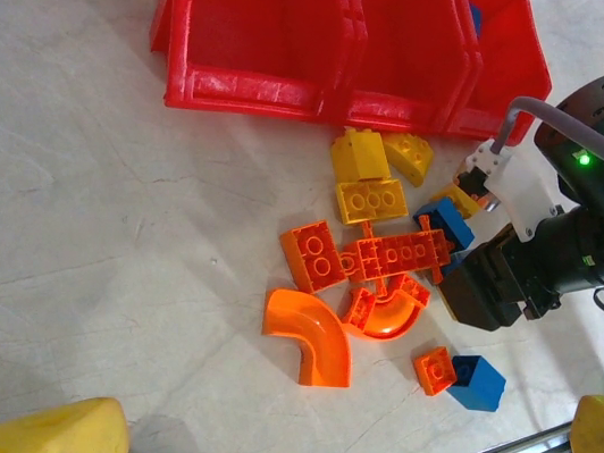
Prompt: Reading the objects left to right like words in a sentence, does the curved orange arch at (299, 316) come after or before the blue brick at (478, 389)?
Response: before

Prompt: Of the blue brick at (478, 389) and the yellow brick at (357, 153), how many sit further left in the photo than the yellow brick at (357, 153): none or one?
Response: none

